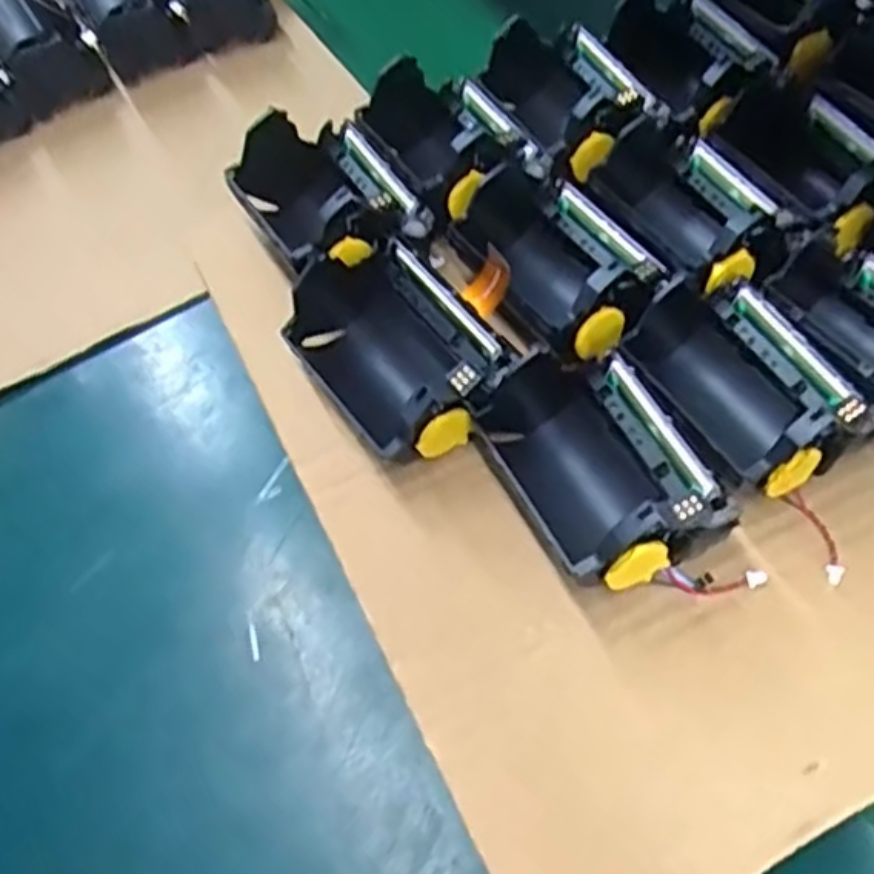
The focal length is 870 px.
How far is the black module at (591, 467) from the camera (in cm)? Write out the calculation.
Endpoints: (530, 355), (679, 561)
Actual span ≈ 7.8 cm
Span in pixels = √((679 − 530)² + (561 − 355)²) = 254 px
Depth = focal length × actual span / span in pixels = 870 × 7.8 / 254 = 26.7 cm
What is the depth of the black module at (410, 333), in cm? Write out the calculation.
Endpoints: (317, 256), (469, 439)
Actual span ≈ 7.9 cm
Span in pixels = √((469 − 317)² + (439 − 256)²) = 238 px
Depth = focal length × actual span / span in pixels = 870 × 7.9 / 238 = 28.9 cm
